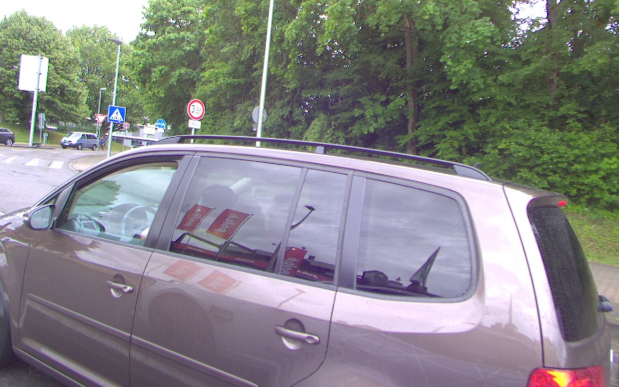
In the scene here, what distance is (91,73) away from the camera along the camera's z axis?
78.9m

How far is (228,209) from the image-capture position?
247 cm

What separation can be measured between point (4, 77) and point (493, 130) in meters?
54.6

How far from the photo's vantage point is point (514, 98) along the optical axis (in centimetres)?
1588

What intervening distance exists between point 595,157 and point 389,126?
749 centimetres

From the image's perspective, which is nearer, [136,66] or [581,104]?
[581,104]

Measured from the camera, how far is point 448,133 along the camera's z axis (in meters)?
16.8

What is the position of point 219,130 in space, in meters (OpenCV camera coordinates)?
(-5.67, -3.82, 29.43)

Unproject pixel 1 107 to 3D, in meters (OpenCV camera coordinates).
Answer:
(-39.31, -10.57, 59.87)

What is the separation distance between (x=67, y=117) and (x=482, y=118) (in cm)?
5445

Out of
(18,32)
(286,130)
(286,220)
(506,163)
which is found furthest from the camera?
(18,32)

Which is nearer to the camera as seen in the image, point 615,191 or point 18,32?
point 615,191

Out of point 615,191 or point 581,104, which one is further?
point 581,104

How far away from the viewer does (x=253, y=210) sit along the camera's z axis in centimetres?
239

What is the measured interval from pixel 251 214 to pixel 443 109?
1704 centimetres

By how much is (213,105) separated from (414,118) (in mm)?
15722

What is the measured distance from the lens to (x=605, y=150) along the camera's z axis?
13.4 meters

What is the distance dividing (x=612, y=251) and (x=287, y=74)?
13.5 m

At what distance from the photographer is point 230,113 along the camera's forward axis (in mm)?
27376

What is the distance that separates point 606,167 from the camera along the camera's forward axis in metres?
12.9

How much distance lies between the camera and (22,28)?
175 feet

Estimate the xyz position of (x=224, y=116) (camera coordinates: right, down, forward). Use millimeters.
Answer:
(-5228, -4585, 28661)

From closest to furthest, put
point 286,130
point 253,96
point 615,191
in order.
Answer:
point 615,191
point 286,130
point 253,96
